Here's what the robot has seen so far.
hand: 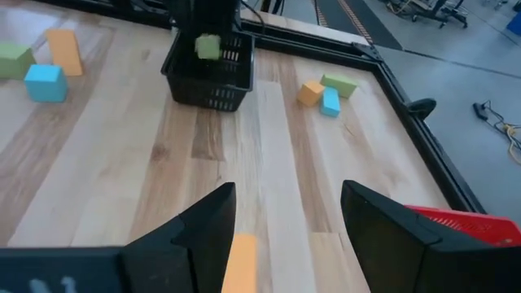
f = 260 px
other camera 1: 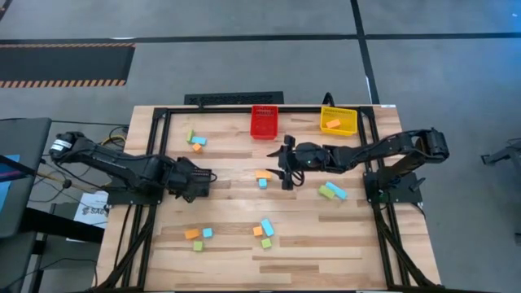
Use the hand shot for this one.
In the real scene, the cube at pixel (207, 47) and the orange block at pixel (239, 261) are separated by 12.1 inches, point to point.
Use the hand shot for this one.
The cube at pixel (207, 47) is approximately 1.5 inches in width.
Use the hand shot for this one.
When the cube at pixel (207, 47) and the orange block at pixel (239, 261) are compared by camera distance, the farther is the cube.
